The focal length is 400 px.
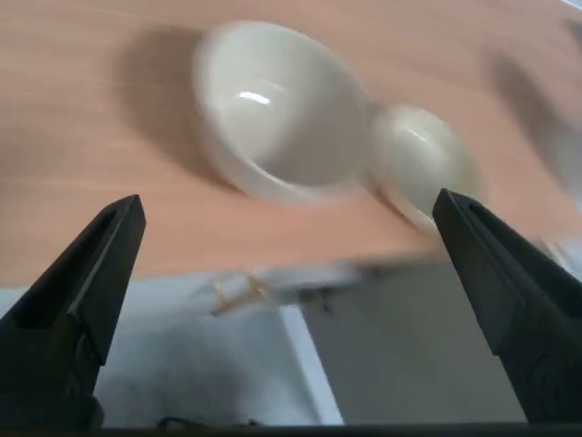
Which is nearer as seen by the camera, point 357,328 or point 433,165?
point 433,165

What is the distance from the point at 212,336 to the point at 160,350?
0.139 metres

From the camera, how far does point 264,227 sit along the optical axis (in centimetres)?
33.0

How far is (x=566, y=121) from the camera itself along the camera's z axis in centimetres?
75.3

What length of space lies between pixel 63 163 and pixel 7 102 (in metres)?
0.058

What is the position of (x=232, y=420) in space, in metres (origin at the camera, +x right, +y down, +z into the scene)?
(-0.151, 0.515, 0.990)

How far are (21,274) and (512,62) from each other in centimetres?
83.0

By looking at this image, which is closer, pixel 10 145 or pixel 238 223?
pixel 10 145

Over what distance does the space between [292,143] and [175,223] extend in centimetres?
12.8

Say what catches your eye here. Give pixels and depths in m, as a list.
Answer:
- deep white bowl [281, 109]: 0.356 m
- shallower cream dish [422, 158]: 0.480 m

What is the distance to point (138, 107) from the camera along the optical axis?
313 mm

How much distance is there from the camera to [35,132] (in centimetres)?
26.3

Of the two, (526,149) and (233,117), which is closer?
(233,117)

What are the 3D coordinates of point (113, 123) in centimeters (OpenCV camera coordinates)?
(-13.7, -7.3, 29.6)

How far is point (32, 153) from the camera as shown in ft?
0.841

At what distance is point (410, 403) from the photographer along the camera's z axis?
79.5 centimetres

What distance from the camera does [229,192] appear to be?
1.068 ft

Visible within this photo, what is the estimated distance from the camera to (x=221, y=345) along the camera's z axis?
3.387ft
